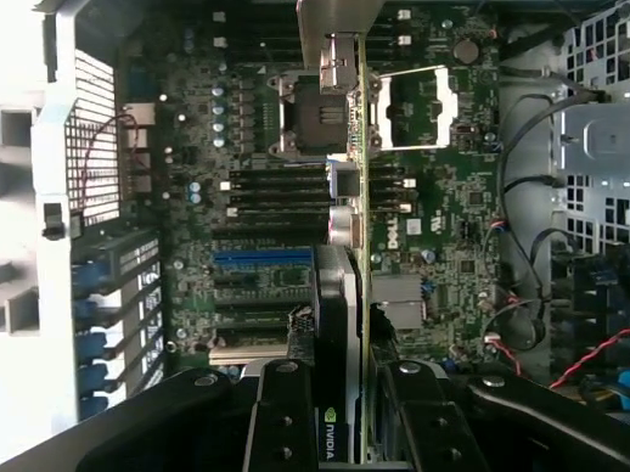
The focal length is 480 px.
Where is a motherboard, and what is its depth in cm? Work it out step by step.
Pixel: (247, 151)
Opposite edges: (133, 193), (496, 172)
Span in pixels = √((496 - 133)² + (193 - 172)²) = 364 px
Physical span ≈ 30.1 cm
Distance from the camera = focal length · physical span / span in pixels = 480 · 30.1 / 364 = 39.7 cm
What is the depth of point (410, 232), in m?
0.405
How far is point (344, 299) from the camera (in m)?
0.132
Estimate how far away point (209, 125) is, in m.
0.394
